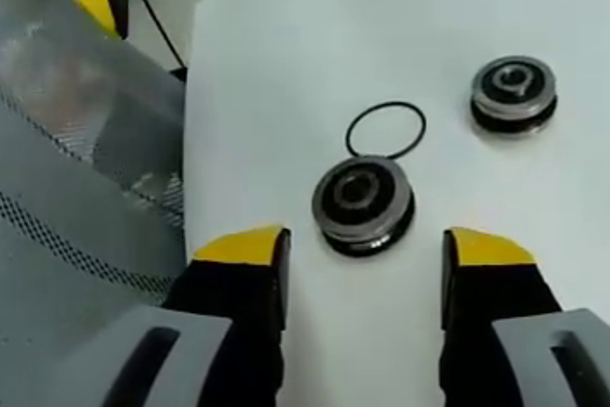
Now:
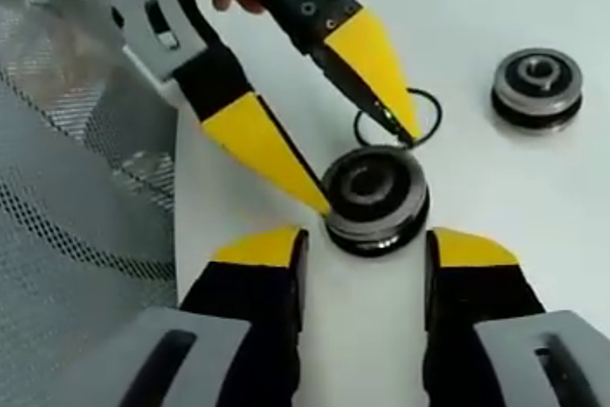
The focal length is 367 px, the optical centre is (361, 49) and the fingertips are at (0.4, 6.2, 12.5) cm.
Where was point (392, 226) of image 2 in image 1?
[382, 227]
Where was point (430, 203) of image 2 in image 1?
[415, 206]
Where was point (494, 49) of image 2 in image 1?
[475, 57]
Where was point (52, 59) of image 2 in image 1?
[58, 87]
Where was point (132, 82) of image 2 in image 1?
[137, 108]
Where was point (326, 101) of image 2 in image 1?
[320, 117]
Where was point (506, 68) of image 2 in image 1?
[482, 78]
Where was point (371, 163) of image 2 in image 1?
[359, 172]
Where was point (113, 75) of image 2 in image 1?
[117, 101]
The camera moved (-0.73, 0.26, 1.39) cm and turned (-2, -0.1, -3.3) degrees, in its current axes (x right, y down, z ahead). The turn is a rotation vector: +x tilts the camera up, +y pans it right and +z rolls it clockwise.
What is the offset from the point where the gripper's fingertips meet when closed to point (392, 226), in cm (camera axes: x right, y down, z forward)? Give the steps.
Match in image 1: (382, 227)
Lens distortion: too large to triangulate
Depth by eye ≈ 11.3 cm
Right of the camera ≈ 1.1 cm
Down from the camera ≈ 5.9 cm
From the fingertips = (right, down, depth) − fingertips = (1.1, 5.9, 11.3) − (0.4, 6.2, 12.5) = (0.7, -0.3, -1.2) cm
Is that point where the fingertips would close? yes
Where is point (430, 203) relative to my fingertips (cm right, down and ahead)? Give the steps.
Match in image 1: (415, 206)
Lens distortion: too large to triangulate
Depth by eye ≈ 13.1 cm
Right of the camera ≈ 2.7 cm
Down from the camera ≈ 5.9 cm
From the fingertips = (right, down, depth) − fingertips = (2.7, 5.9, 13.1) − (0.4, 6.2, 12.5) = (2.3, -0.3, 0.6) cm
Is that point where the fingertips would close? maybe
